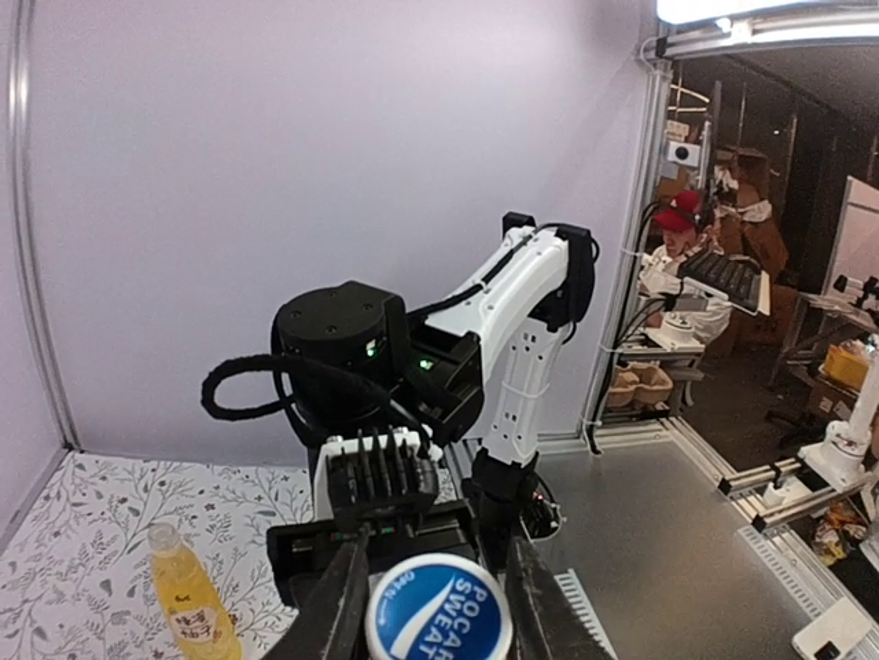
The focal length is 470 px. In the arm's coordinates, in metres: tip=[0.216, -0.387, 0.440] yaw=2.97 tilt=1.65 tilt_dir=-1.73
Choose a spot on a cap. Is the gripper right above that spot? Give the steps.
Cap: pixel (440, 613)
Where the gripper would land: (436, 561)
Error right in the image ≈ 0.001 m
Error up in the image ≈ -0.015 m
Image right, in the arm's axes = (cos(yaw), sin(yaw)) = (cos(2.97), sin(2.97)) = (-0.985, 0.171)
Image up, in the arm's axes = (-sin(yaw), cos(yaw)) = (-0.171, -0.985)
Move = error right × image right + error up × image up = 0.001 × (-0.985, 0.171) + (-0.015) × (-0.171, -0.985) = (0.002, 0.015) m
Goal = tip + move = (0.216, -0.387) + (0.002, 0.015) = (0.218, -0.372) m
Distance to move = √(0.002² + 0.015²) = 0.015 m
Lined up (within 0.02 m)? 0.015 < 0.02, so yes
